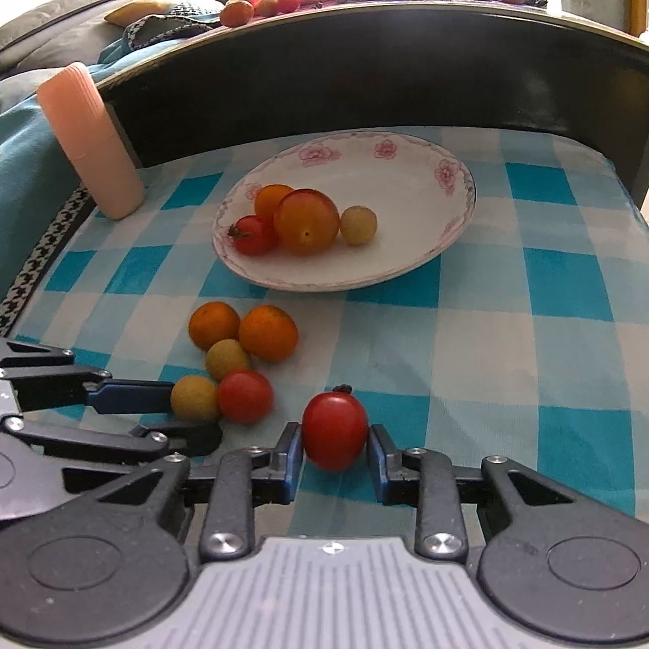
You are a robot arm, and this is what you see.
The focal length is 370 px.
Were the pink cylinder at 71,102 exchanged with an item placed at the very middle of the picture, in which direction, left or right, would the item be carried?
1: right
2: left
2: left
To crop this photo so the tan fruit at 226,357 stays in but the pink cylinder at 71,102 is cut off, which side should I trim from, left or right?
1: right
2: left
2: left
